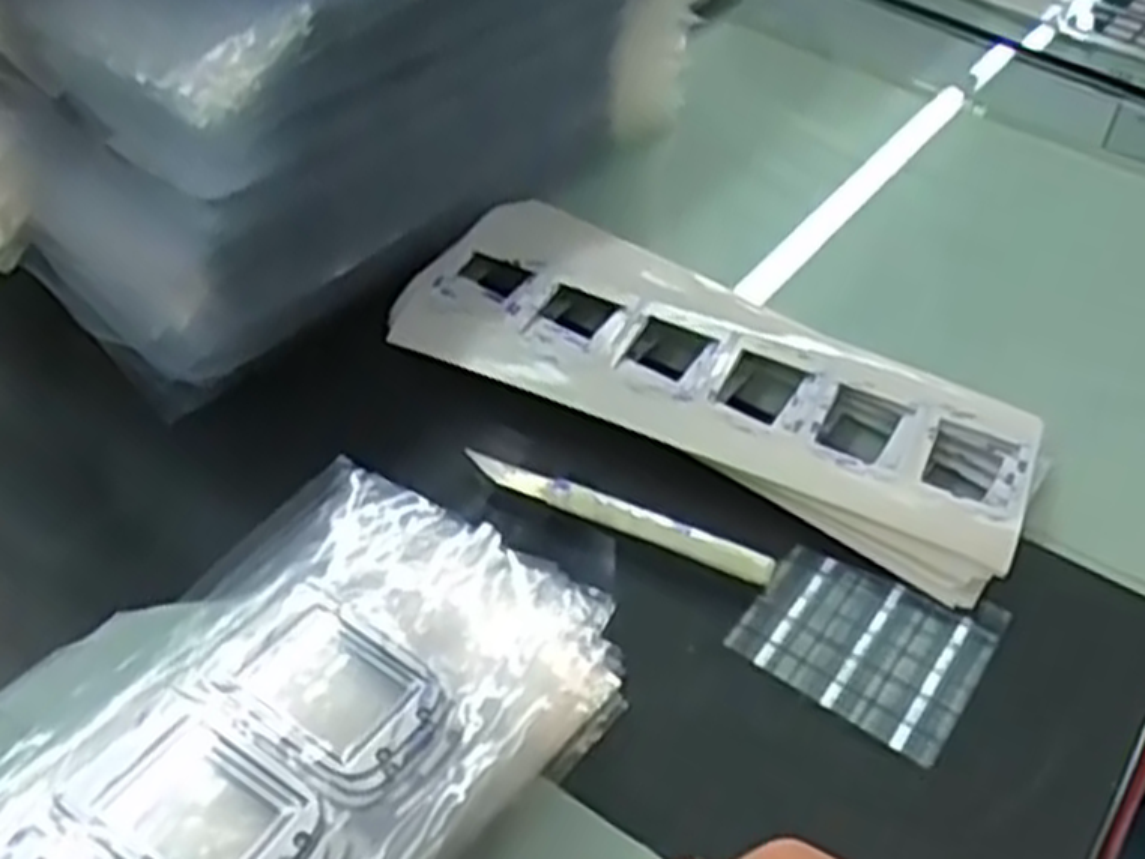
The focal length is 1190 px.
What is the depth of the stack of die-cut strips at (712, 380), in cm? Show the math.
Edge pixels: (436, 258), (1022, 534)
Real size parallel to the image plane ≈ 24.3 cm
Size in pixels = √((1022 − 436)² + (534 − 258)²) = 648 px
Distance from the camera = focal length × real size / size in pixels = 1190 × 24.3 / 648 = 44.6 cm
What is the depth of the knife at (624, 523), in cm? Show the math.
Edge pixels: (466, 455), (773, 575)
Real size parallel to the image plane ≈ 11.1 cm
Size in pixels = √((773 − 466)² + (575 − 455)²) = 330 px
Distance from the camera = focal length × real size / size in pixels = 1190 × 11.1 / 330 = 40.0 cm
